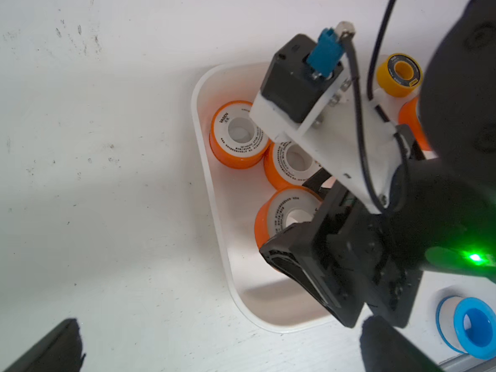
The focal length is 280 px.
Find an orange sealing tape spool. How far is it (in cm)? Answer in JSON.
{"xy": [239, 140], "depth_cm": 32.4}
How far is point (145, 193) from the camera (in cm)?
30.9
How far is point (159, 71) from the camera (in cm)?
35.5
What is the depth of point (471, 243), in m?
0.122
